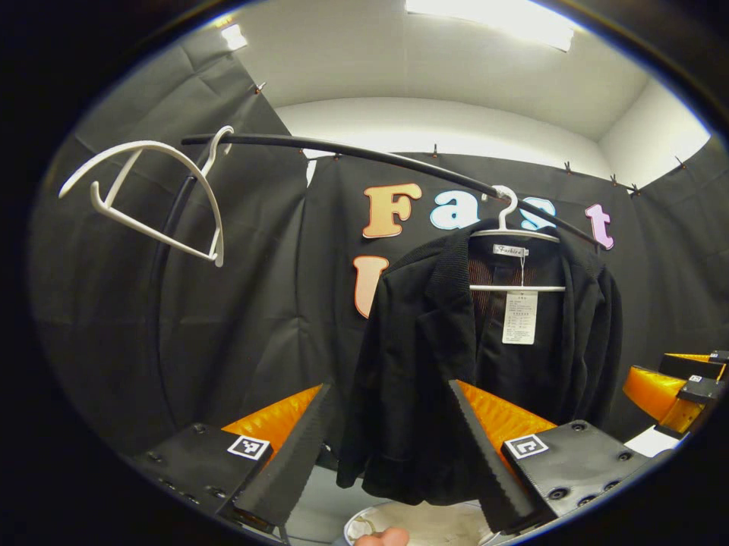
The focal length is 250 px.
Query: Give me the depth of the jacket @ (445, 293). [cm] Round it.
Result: 31 centimetres
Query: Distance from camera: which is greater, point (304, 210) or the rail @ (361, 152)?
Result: Point (304, 210)
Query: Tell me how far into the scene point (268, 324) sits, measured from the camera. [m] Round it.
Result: 0.95 metres
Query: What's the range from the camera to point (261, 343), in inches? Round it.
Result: 36 inches
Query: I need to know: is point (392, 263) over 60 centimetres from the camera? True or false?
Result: True
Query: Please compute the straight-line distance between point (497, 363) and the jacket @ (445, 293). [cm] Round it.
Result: 15 centimetres
